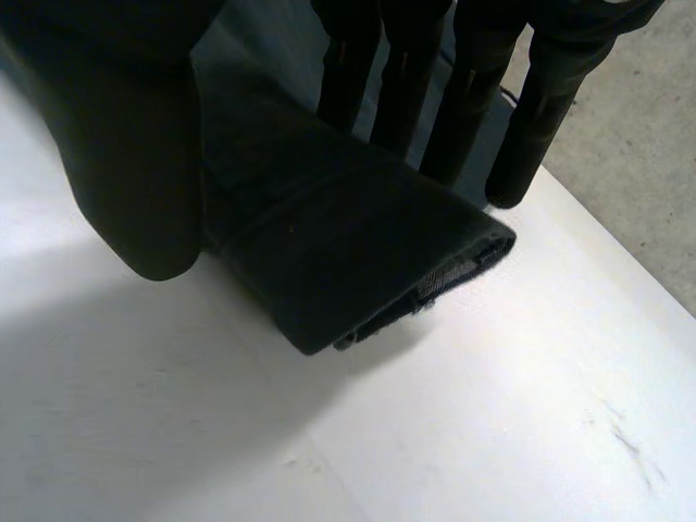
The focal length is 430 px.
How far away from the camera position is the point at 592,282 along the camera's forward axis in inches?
14.24

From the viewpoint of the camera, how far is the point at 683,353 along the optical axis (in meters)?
0.389

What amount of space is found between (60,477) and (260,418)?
0.048m

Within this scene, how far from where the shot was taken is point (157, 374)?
11.2cm

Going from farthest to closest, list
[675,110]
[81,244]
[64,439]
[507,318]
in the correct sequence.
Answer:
[675,110] → [507,318] → [81,244] → [64,439]

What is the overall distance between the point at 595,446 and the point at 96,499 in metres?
0.214

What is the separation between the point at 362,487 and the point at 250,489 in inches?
1.38

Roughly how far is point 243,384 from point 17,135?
105 mm

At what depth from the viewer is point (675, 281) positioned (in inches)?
20.35

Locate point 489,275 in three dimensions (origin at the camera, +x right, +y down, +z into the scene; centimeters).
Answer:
(8.7, 1.1, 25.5)

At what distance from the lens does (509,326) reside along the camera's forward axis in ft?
0.758

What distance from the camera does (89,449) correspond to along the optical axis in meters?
0.093

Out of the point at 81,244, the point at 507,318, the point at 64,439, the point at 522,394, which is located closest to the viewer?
the point at 64,439

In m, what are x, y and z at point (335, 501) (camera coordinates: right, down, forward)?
(-0.002, 0.067, 0.117)

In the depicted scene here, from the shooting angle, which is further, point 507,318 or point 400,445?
point 507,318

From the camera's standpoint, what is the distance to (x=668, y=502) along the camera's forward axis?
0.210 m

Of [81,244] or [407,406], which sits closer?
[81,244]

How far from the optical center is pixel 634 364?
0.299m

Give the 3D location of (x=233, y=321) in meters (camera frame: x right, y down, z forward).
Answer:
(-0.035, 0.020, 0.135)

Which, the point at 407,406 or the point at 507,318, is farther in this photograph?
the point at 507,318

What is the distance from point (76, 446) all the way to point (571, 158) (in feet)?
1.963

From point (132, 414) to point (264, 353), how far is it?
42 mm

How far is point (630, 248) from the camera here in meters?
0.535
